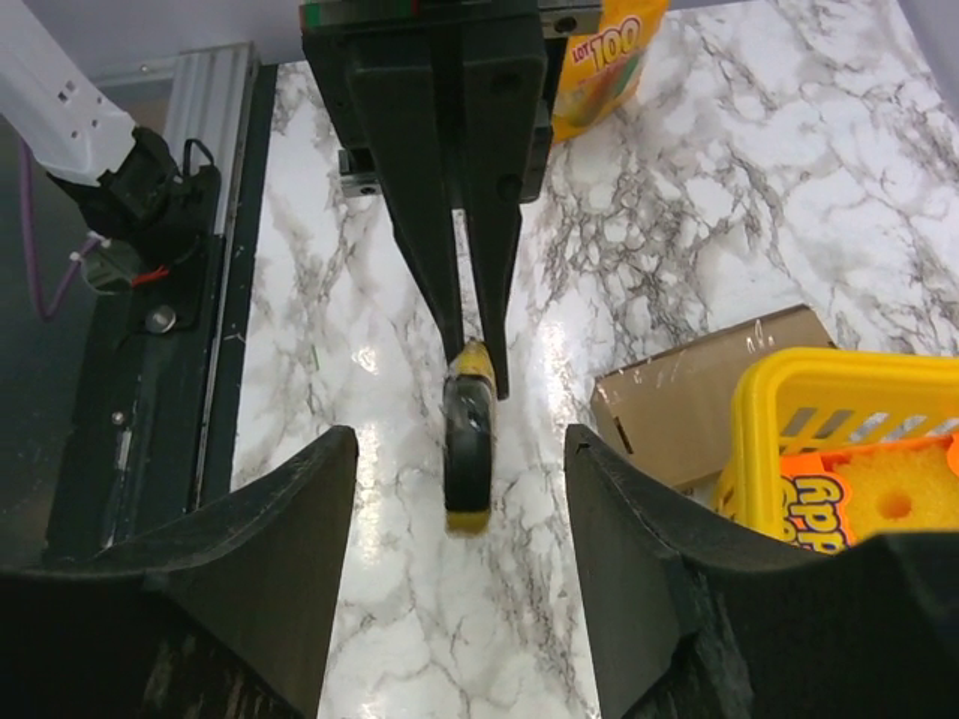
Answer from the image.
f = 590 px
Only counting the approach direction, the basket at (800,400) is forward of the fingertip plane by 3 in.
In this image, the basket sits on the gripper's right.
